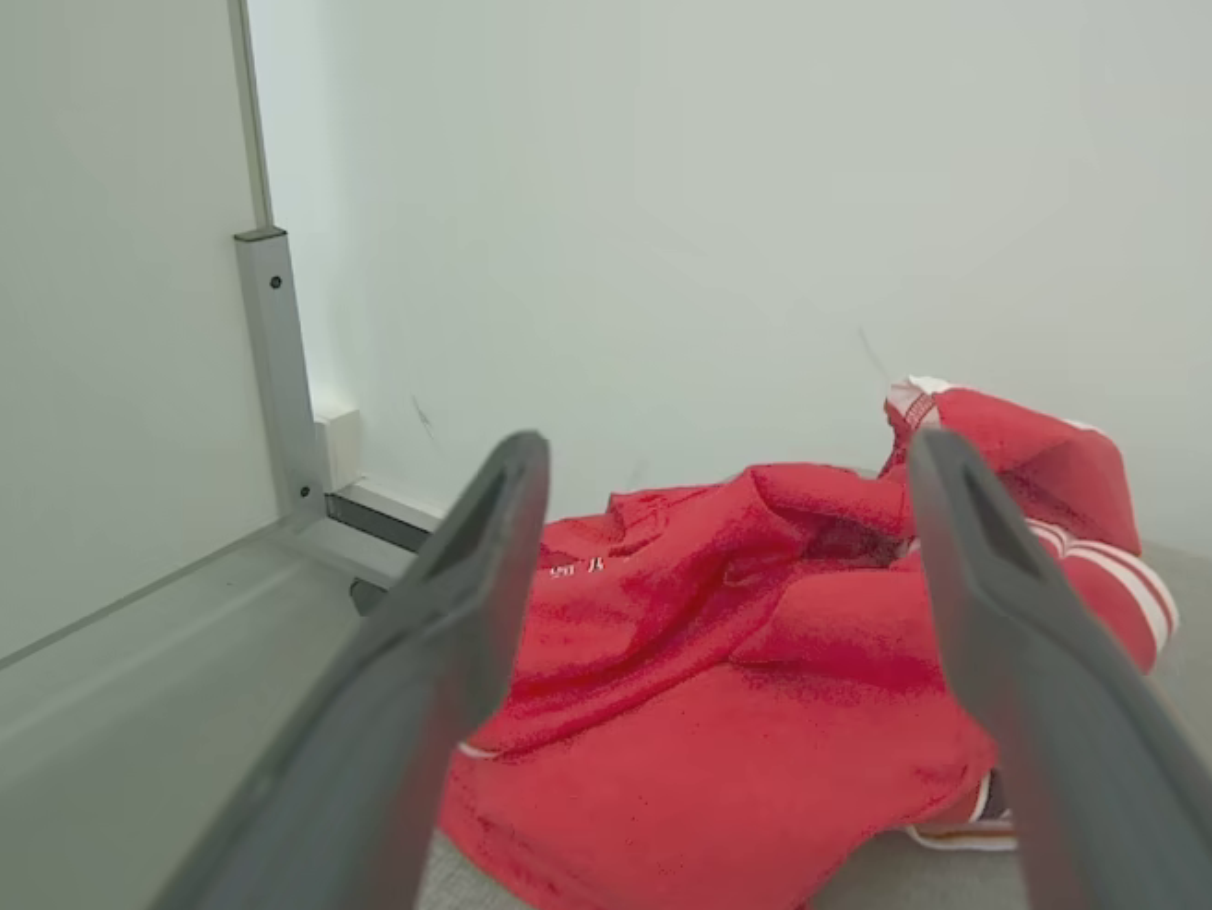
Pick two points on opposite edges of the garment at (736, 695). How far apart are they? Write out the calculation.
Physical span ≈ 22.6 cm
Edge pixels: (514, 890), (1053, 419)
Span in pixels = √((1053 - 514)² + (890 - 419)²) = 716 px
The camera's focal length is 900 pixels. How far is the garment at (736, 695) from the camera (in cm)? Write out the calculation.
Depth = focal length × physical span / span in pixels = 900 × 22.6 / 716 = 28.4 cm
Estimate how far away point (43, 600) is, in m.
0.739
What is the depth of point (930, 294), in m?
0.666
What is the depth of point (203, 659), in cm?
87.9
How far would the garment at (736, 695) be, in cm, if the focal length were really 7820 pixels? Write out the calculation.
Depth = focal length × physical span / span in pixels = 7820 × 22.6 / 716 = 246.8 cm
